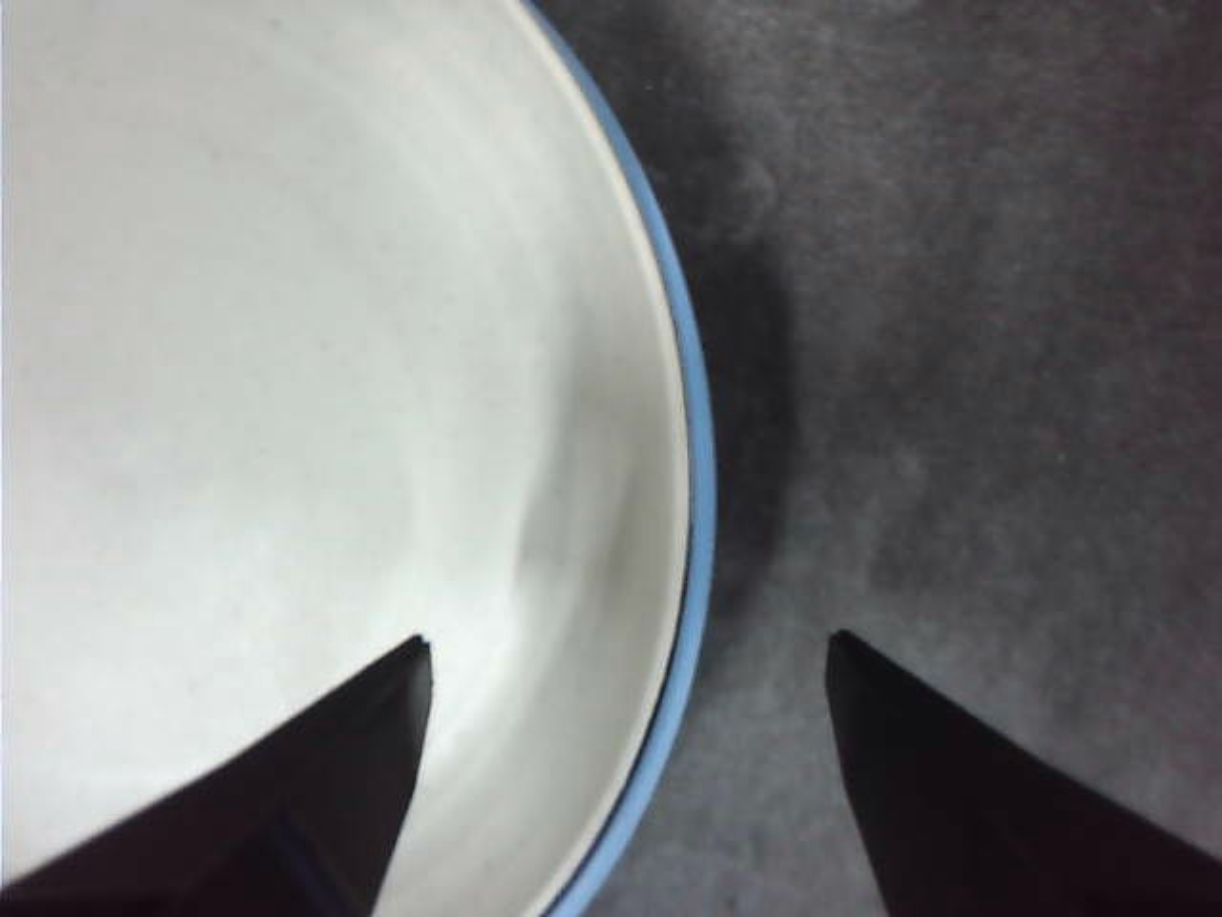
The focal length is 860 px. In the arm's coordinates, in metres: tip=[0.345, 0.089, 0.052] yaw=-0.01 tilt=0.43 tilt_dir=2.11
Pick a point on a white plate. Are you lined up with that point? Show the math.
White plate: pixel (350, 367)
Where the gripper would land: (639, 656)
Offset right in the image ≈ -0.055 m
Offset up in the image ≈ 0.043 m
Image right, in the arm's axes = (cos(yaw), sin(yaw)) = (cos(-0.01), sin(-0.01)) = (1.000, -0.010)
Image up, in the arm's axes = (-sin(yaw), cos(yaw)) = (0.010, 1.000)
Move = offset right * image right + offset up * image up = -0.055 * (1.000, -0.010) + 0.043 * (0.010, 1.000) = (-0.055, 0.044) m
Goal = tip + move = (0.345, 0.089) + (-0.055, 0.044) = (0.290, 0.133) m
Distance to move = sqrt((-0.055)^2 + 0.044^2) = 0.070 m
Lined up (within 0.02 m)? 0.070 >= 0.02, so no
